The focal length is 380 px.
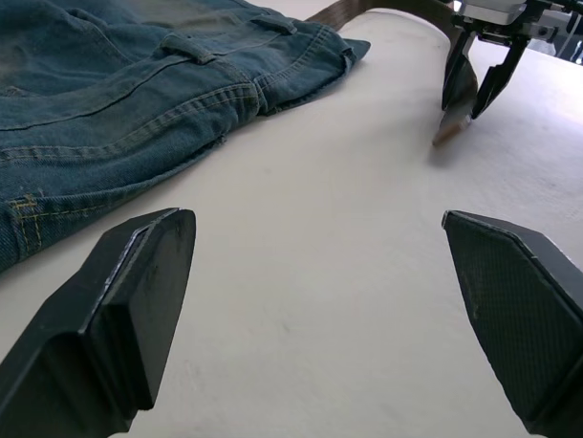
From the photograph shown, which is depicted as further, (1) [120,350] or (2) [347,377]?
(2) [347,377]

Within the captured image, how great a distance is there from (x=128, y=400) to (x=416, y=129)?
0.921ft

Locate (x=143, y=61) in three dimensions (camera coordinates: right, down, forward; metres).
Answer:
(-0.120, -0.128, 0.304)

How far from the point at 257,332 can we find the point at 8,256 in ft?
0.437

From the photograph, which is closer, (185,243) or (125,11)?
(185,243)

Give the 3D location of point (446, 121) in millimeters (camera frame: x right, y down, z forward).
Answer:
(120, -75, 291)

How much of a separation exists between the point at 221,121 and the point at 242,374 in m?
0.189

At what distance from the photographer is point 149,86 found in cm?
27.8

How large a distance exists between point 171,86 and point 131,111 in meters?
0.036

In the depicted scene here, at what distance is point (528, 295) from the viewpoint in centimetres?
6.7

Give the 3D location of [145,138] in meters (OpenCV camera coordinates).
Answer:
(-0.099, -0.055, 0.253)

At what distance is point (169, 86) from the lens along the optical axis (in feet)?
0.913

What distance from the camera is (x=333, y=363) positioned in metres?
0.161

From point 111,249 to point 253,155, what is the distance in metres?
0.207

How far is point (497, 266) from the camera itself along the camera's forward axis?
76 mm

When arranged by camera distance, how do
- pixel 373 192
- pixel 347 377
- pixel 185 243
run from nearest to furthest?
pixel 185 243
pixel 347 377
pixel 373 192

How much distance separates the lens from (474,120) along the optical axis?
0.311 meters

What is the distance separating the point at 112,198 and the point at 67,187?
2.5 centimetres

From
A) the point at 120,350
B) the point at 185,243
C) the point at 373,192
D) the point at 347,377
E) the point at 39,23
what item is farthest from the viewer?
the point at 39,23

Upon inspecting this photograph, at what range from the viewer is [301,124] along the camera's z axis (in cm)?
29.9

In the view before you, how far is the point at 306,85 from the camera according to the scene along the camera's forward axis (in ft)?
1.071

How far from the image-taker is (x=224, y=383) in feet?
0.509

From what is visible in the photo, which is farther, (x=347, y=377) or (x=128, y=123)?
(x=128, y=123)
